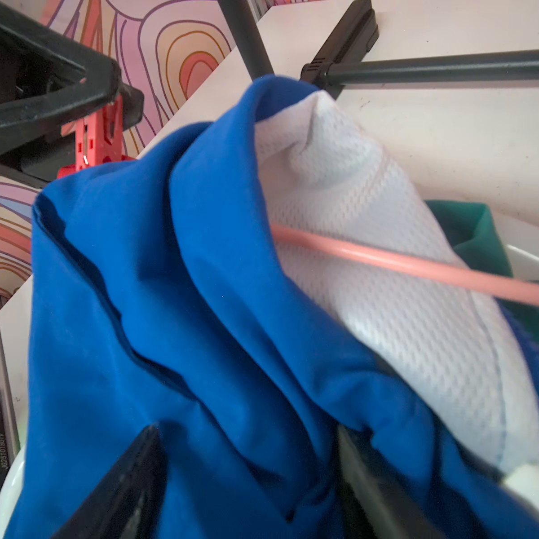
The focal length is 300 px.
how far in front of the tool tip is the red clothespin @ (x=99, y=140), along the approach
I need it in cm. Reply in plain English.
In the gripper's forward direction, the gap from the tips to the red clothespin @ (x=99, y=140) measures 10.2 cm.
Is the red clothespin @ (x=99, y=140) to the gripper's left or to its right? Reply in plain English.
For alignment with the red clothespin @ (x=99, y=140), the direction of travel is left.
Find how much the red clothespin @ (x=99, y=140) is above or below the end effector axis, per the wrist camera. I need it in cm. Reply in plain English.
Measured in the wrist cam image, the red clothespin @ (x=99, y=140)'s vertical distance from the end effector's aim line is 7.4 cm up.
